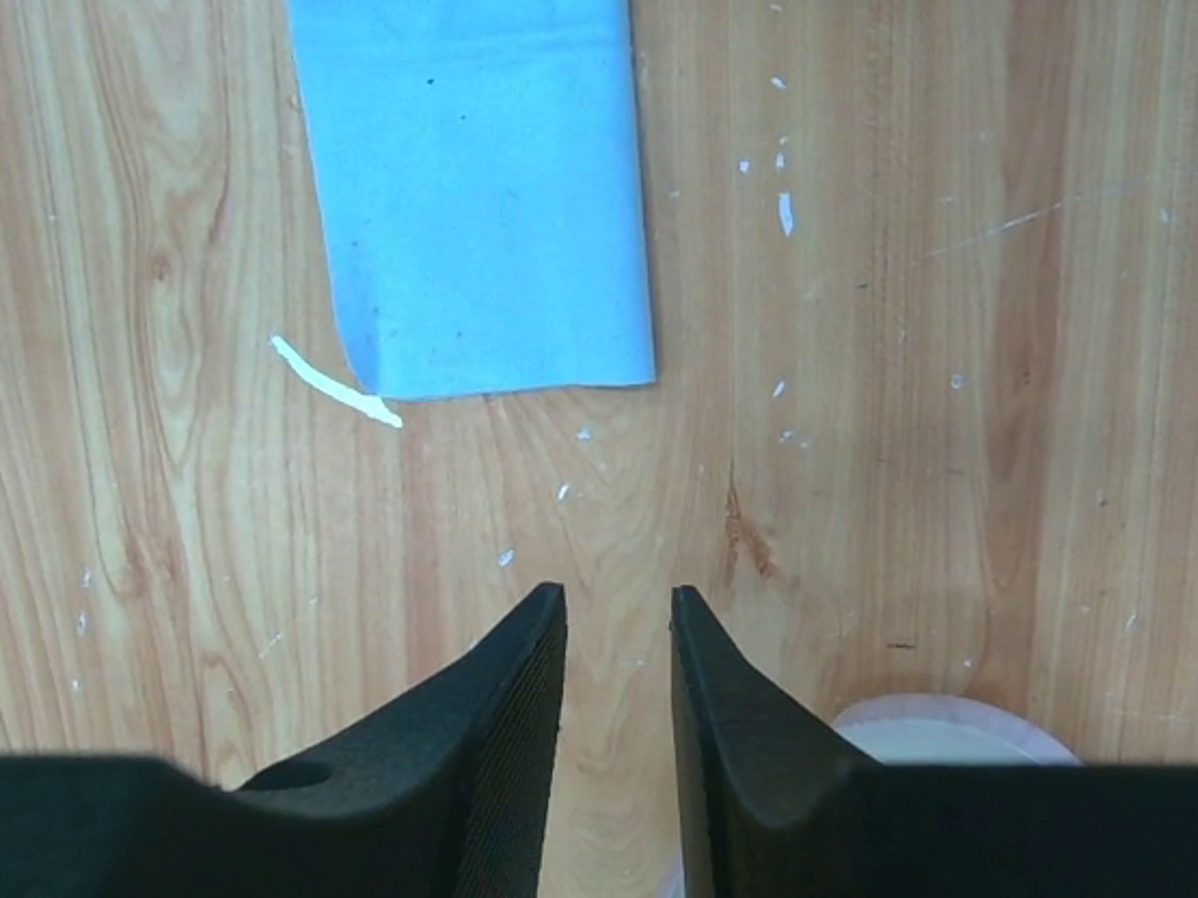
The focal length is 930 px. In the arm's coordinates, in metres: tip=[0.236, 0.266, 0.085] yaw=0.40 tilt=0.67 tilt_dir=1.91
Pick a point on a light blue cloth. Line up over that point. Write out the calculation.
Light blue cloth: at (467, 72)
Spot straight below the gripper: (614, 511)
Offset right in the image ≈ -0.029 m
Offset up in the image ≈ 0.095 m
Image right, in the arm's axes = (cos(yaw), sin(yaw)) = (cos(0.40), sin(0.40)) = (0.921, 0.389)
Image up, in the arm's axes = (-sin(yaw), cos(yaw)) = (-0.389, 0.921)
Move = offset right * image right + offset up * image up = -0.029 * (0.921, 0.389) + 0.095 * (-0.389, 0.921) = (-0.064, 0.076) m
New position = tip + move = (0.236, 0.266) + (-0.064, 0.076) = (0.172, 0.342) m
Distance to move = sqrt((-0.064)^2 + 0.076^2) = 0.099 m
Lined up to begin with (within 0.02 m)? 0.099 >= 0.02, so no
